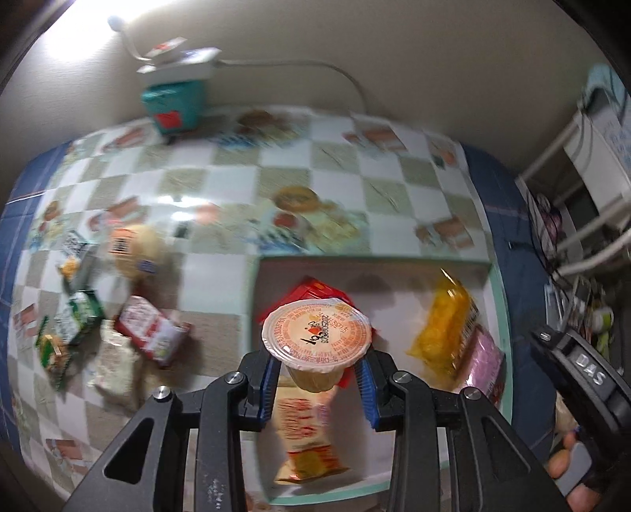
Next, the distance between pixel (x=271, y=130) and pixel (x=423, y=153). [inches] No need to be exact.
Approximately 10 inches
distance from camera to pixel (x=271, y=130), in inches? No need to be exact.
Approximately 12 inches
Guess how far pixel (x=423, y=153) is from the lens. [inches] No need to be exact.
Approximately 14 inches
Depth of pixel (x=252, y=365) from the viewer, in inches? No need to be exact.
Approximately 3 inches
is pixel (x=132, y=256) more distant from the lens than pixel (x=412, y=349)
Nope
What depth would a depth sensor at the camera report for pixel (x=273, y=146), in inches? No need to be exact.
Approximately 12 inches
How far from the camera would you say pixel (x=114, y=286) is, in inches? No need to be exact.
Approximately 8 inches
